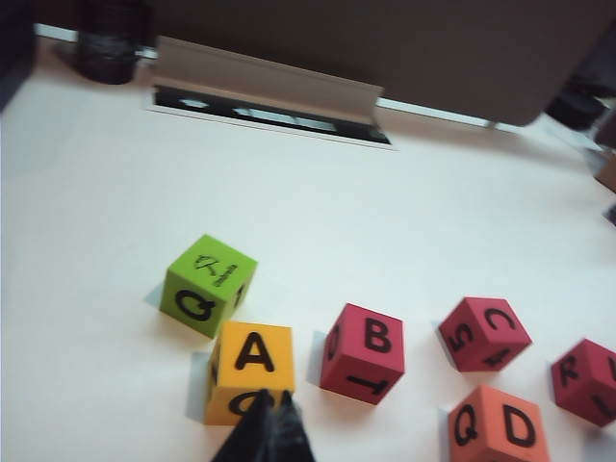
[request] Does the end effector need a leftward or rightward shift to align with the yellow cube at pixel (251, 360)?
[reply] left
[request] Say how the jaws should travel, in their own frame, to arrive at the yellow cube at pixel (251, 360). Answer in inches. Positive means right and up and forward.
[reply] -1.4, -5.3, 5.8
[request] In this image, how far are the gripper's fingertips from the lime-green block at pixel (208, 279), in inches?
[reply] 9.6
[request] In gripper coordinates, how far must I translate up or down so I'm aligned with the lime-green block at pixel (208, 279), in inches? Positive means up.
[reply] -4.4
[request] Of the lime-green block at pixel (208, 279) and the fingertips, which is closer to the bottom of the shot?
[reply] the fingertips
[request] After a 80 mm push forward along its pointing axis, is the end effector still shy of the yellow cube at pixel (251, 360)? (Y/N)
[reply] Y
